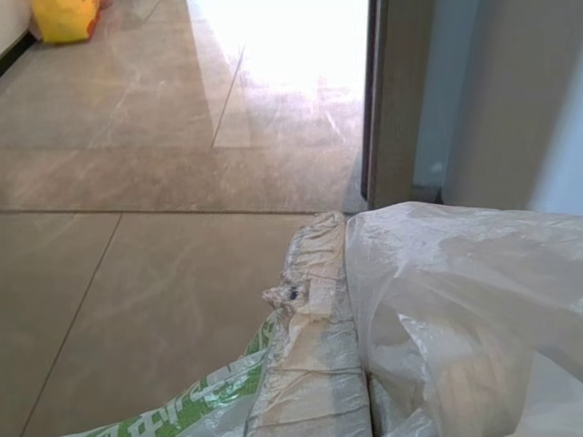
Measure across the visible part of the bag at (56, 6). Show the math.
True size ≈ 22.1 cm
Edges: (32, 6), (99, 6)
Apparent size = 99 − 32 = 67 px
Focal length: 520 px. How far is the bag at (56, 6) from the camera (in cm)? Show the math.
Depth = focal length × true size ÷ apparent size = 520 × 22.1 ÷ 67 = 171.5 cm
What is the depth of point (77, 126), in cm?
141.0
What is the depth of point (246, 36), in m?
1.785
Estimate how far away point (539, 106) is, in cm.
56.8
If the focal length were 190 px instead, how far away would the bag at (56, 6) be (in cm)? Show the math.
Depth = focal length × true size ÷ apparent size = 190 × 22.1 ÷ 67 = 62.7 cm
